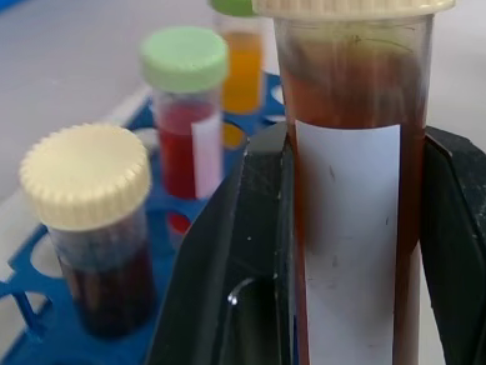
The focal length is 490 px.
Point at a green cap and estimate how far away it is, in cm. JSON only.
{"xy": [183, 59], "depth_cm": 18.6}
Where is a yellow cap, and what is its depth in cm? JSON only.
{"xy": [85, 176], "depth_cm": 13.3}
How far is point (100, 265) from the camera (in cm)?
15.0
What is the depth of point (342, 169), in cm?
7.9
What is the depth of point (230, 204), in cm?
7.1
